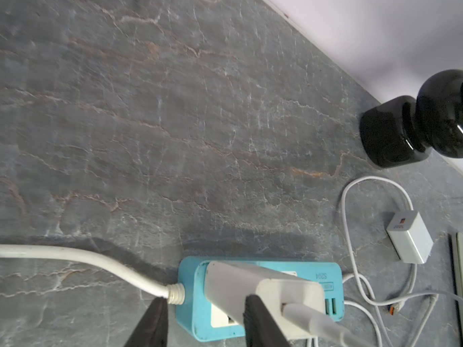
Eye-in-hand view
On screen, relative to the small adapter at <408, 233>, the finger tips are lower.
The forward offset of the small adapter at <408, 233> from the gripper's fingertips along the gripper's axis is 179 mm.
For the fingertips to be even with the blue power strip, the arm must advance 38 mm.
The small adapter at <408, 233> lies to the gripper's right.
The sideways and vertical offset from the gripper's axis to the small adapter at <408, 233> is 278 mm right and 108 mm down.
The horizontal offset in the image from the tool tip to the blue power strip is 4 mm left.
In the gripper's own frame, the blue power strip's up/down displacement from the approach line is 58 mm down.
